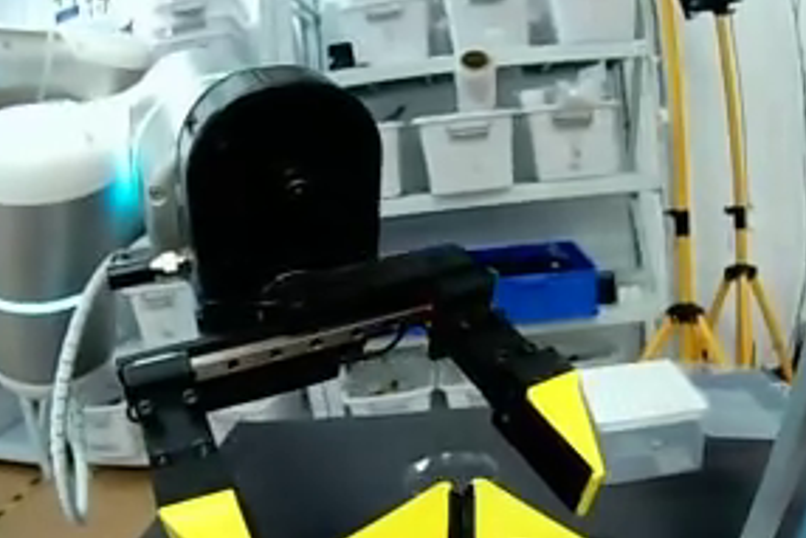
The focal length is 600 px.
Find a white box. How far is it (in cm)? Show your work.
Location: (469, 156)
Endpoints: (426, 156), (510, 150)
Apparent size = √((510 - 426)² + (156 - 150)²) = 84 px
Actual size ≈ 24.5 cm
Distance from the camera = focal length · actual size / apparent size = 600 · 24.5 / 84 = 175.0 cm
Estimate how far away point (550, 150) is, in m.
1.752
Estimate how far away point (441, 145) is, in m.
1.687
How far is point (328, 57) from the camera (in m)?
1.942
